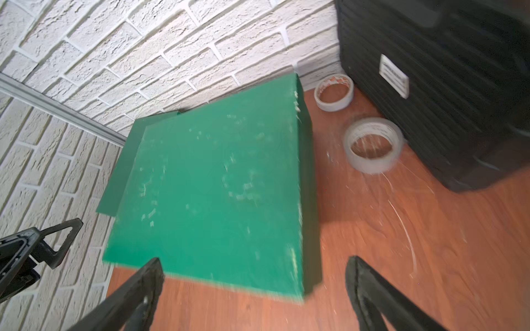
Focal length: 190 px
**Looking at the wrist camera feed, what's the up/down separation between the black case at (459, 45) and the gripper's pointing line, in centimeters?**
10.3 up

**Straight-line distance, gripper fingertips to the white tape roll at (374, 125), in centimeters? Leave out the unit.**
38.8

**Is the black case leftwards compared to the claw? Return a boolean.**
False

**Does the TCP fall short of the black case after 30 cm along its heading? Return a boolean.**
False

